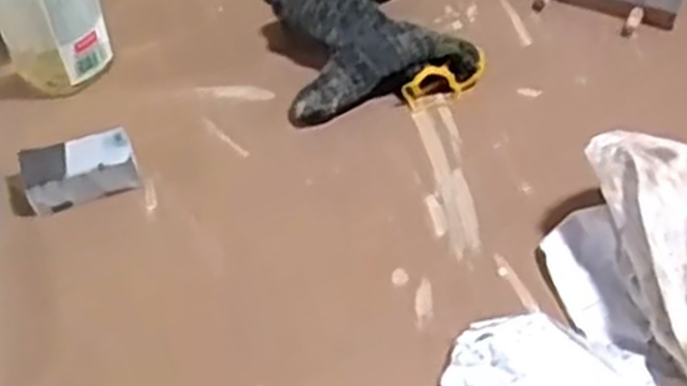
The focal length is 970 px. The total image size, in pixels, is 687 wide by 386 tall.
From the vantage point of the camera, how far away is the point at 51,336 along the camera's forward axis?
1.746 ft

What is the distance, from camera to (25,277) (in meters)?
0.554

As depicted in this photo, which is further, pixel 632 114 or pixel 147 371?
pixel 632 114

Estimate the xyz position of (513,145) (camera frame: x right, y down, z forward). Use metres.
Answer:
(0.109, -0.030, 0.634)

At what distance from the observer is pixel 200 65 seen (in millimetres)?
675

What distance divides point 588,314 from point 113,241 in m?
0.279

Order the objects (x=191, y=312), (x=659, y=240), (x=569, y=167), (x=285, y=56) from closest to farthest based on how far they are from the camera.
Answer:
(x=659, y=240) < (x=191, y=312) < (x=569, y=167) < (x=285, y=56)

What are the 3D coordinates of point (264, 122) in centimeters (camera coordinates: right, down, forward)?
(-5.2, -4.6, 64.0)

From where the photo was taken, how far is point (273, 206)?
59.2 centimetres

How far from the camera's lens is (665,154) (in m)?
0.534

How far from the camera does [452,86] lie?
25.68 inches

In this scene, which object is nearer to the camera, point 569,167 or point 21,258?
point 21,258

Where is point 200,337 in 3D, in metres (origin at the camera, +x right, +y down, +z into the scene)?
(-0.081, 0.082, 0.541)

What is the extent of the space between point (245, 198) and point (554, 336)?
204 millimetres

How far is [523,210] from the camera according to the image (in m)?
0.594

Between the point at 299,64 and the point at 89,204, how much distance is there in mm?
178

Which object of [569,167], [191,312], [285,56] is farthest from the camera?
[285,56]

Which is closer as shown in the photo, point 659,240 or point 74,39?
point 659,240

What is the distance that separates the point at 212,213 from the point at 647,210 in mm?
251

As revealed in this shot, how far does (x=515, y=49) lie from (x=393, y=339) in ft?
0.825

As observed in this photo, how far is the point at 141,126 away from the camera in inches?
25.00

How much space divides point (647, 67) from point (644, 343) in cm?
24.3

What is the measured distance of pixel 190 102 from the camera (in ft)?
2.137
